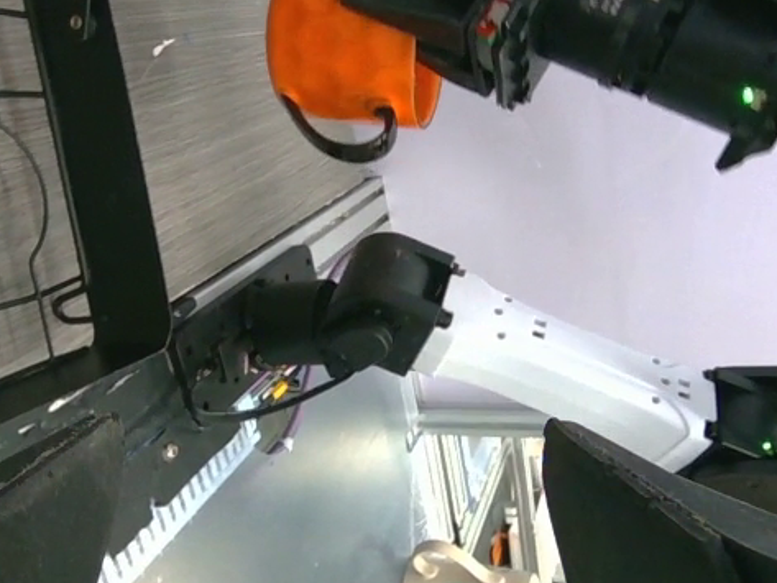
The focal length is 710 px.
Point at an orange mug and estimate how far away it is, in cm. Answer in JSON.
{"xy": [350, 78], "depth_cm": 36.6}
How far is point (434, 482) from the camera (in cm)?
92.0
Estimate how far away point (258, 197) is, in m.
0.554
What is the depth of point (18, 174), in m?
0.329
